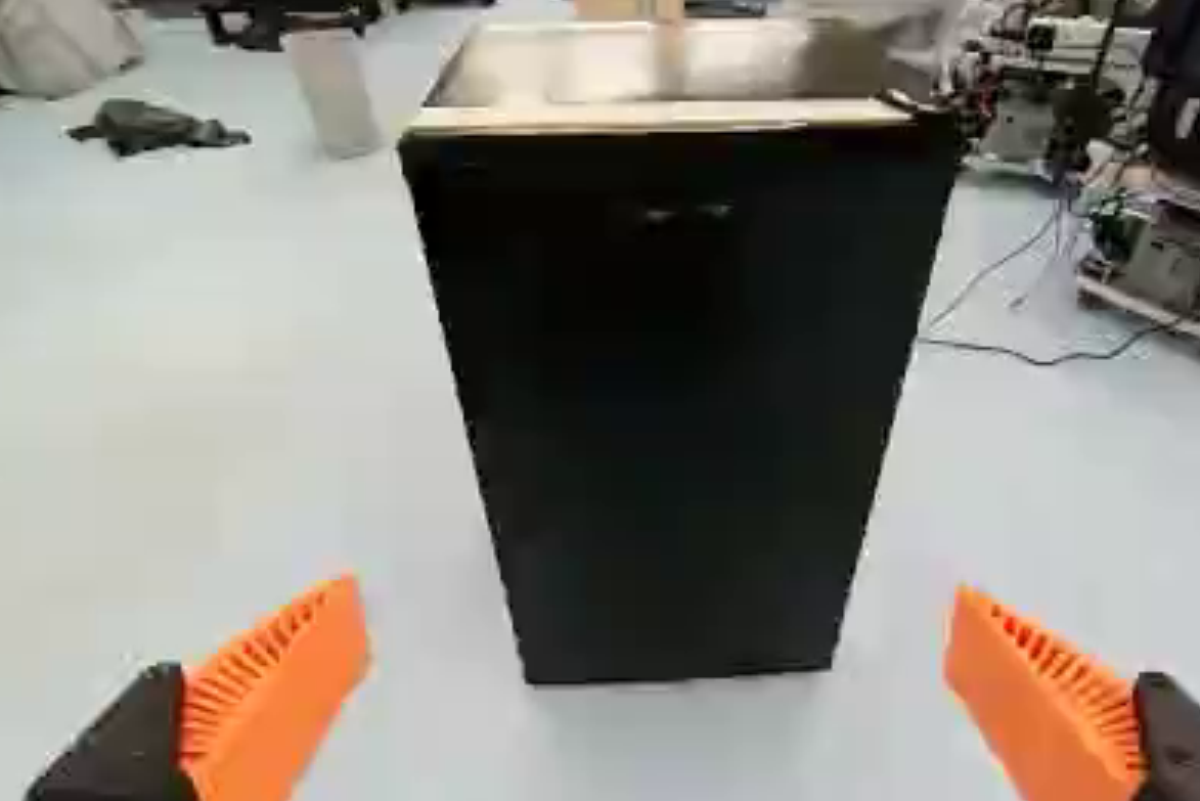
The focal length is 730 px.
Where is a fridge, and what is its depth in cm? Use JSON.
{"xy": [673, 391], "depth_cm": 74.2}
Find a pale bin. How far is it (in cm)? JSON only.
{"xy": [339, 96], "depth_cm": 262.0}
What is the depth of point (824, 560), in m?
0.921
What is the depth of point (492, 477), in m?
0.810
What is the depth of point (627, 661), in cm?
104.2
